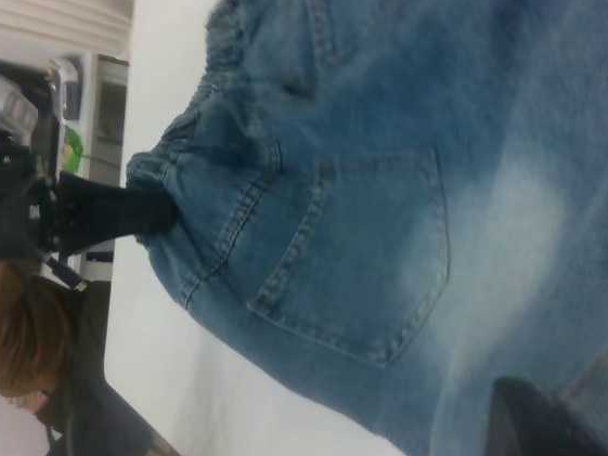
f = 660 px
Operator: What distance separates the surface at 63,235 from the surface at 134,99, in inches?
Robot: 18.8 inches
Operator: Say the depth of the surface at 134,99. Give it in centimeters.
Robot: 83.3 centimeters
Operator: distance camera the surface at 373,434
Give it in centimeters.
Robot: 37.1 centimeters
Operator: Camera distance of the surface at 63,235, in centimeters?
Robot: 39.1 centimeters
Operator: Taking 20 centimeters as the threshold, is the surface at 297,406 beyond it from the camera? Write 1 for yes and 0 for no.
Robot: 1
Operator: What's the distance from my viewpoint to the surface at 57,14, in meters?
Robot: 0.989 meters
